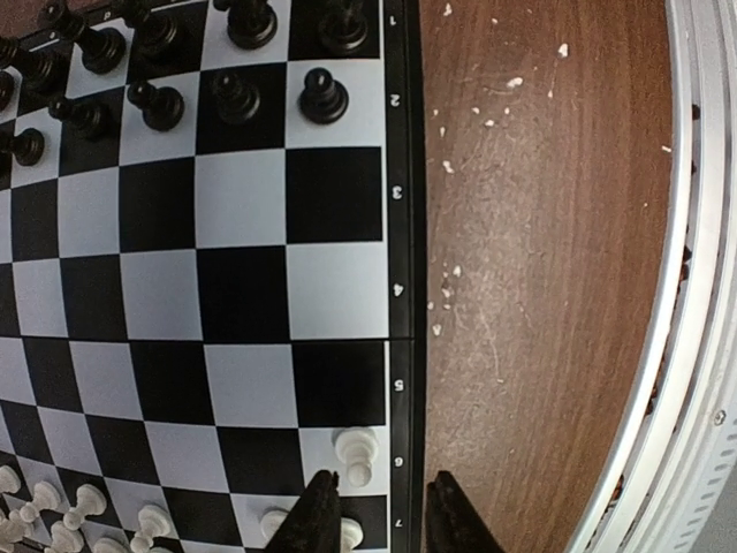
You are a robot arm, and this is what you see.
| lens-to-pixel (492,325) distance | 14.8 cm |
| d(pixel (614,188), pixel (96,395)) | 23.4 cm |
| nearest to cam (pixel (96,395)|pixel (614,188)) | pixel (96,395) |
